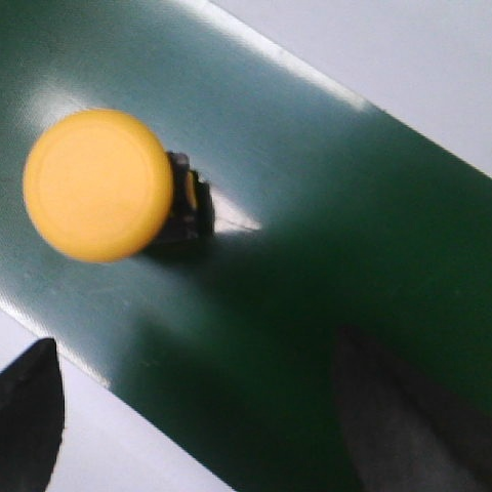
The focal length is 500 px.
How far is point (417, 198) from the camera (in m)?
0.186
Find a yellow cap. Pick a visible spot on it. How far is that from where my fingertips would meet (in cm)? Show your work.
Where the fingertips would meet: pixel (205, 372), depth ≈ 11.7 cm
Yellow cap: pixel (98, 176), depth ≈ 12.2 cm
Forward = object depth - fingertip depth = 12.2 - 11.7 = 0.5 cm
Right of the fingertips ≈ -2.6 cm
Down from the fingertips ≈ -4.6 cm
Total distance = √(forward² + right² + down²) = √(0.5² + (-2.6)² + (-4.6)²) = 5.3 cm
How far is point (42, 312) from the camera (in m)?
0.201
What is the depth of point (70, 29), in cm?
20.3
